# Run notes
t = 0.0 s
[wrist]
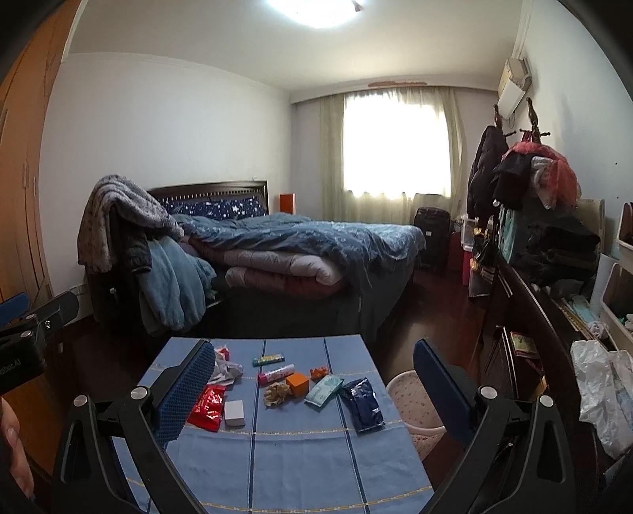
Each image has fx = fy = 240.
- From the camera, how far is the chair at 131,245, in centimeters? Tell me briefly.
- The chair at 131,245 sits 70.1 cm from the camera.
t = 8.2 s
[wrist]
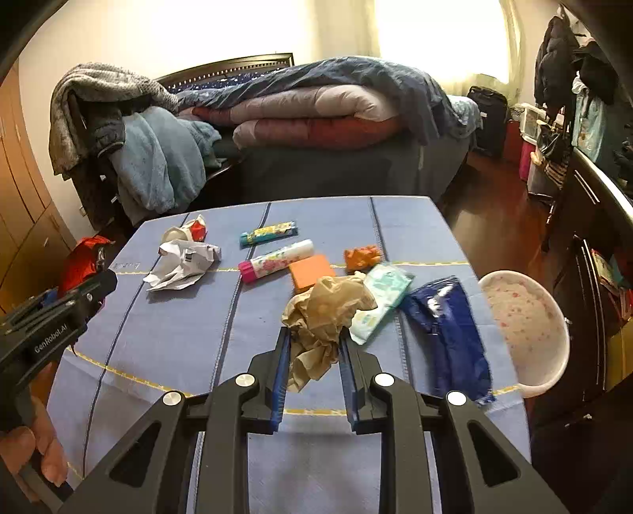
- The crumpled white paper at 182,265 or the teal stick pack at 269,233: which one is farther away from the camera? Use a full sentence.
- When the crumpled white paper at 182,265 and the teal stick pack at 269,233 are compared by camera distance, the farther is the teal stick pack.
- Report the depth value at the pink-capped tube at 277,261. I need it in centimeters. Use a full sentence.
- Relative to the camera, the pink-capped tube at 277,261 sits at a depth of 26.4 cm.
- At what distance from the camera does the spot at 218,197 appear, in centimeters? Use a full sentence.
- Looking through the camera, the spot at 218,197 is about 81.4 cm away.
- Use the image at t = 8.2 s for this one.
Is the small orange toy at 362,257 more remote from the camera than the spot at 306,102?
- no
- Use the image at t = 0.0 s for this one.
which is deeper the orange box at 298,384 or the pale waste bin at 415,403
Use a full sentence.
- Of the orange box at 298,384 and the pale waste bin at 415,403, the camera is farther from the pale waste bin.
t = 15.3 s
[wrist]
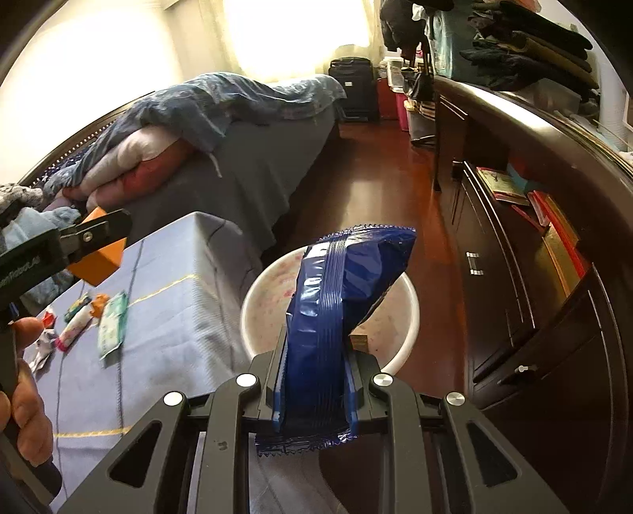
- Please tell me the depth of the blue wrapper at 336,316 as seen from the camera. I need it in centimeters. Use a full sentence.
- The blue wrapper at 336,316 appears at a camera distance of 9.1 cm.
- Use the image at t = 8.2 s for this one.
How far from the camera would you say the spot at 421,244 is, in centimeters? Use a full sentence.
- In camera coordinates, the spot at 421,244 has a depth of 28.6 cm.
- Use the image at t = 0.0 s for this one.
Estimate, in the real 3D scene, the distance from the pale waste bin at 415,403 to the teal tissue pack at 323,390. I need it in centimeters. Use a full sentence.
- The distance separating the pale waste bin at 415,403 and the teal tissue pack at 323,390 is roughly 39.5 cm.
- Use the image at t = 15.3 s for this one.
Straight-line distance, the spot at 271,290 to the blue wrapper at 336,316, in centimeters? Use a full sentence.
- The real-world distance between the spot at 271,290 and the blue wrapper at 336,316 is approximately 27.8 cm.
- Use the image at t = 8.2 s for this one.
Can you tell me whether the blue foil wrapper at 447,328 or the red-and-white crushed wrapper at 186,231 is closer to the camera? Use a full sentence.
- Comparing how far the blue foil wrapper at 447,328 and the red-and-white crushed wrapper at 186,231 are from the camera, the nearer is the blue foil wrapper.
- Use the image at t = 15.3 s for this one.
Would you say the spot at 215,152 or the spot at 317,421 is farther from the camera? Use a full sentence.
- Of the pair the spot at 215,152 and the spot at 317,421, the one farther out is the spot at 215,152.
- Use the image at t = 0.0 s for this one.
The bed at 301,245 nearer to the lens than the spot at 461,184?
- yes
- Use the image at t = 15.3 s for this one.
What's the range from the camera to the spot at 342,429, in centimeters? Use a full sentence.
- The camera's distance to the spot at 342,429 comes out to 8.4 cm.
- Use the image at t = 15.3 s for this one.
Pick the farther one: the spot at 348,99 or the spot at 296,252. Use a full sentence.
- Of the spot at 348,99 and the spot at 296,252, the more remote from the camera is the spot at 348,99.
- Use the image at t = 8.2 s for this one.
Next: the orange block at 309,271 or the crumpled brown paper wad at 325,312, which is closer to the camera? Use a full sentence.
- Comparing the orange block at 309,271 and the crumpled brown paper wad at 325,312, the smaller distance from the camera belongs to the crumpled brown paper wad.
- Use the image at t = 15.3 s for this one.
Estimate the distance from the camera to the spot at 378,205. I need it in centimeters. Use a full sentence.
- Looking through the camera, the spot at 378,205 is about 114.5 cm away.
